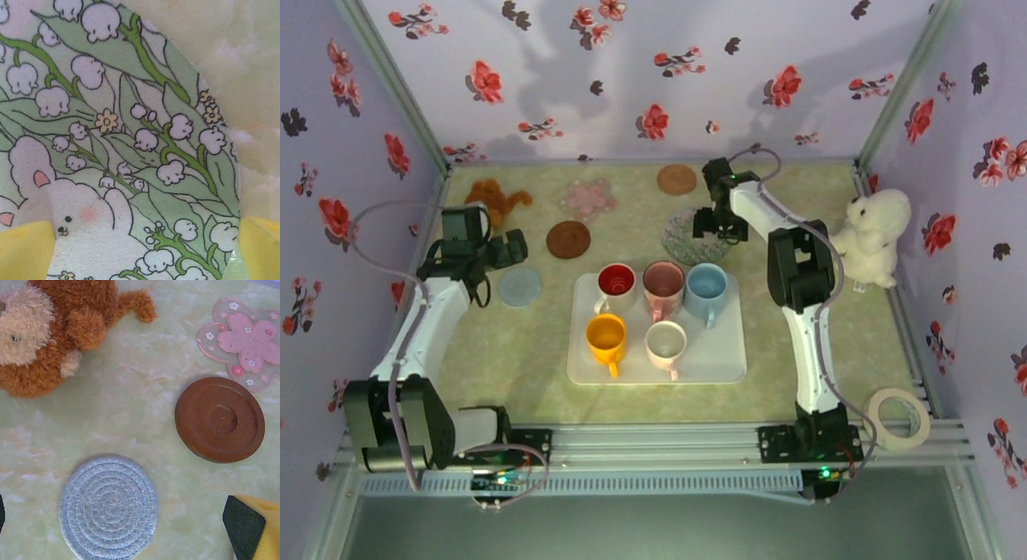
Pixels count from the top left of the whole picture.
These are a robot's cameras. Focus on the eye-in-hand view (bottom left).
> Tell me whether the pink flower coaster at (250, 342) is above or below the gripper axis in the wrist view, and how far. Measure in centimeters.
Up 1.0 centimetres.
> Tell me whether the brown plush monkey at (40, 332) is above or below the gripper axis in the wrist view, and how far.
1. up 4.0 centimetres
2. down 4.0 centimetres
1.
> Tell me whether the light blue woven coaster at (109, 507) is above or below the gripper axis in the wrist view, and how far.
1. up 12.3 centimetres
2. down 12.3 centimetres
2.
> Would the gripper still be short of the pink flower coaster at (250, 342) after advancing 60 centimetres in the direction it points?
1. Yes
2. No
2.
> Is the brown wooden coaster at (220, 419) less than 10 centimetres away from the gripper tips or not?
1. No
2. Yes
1.
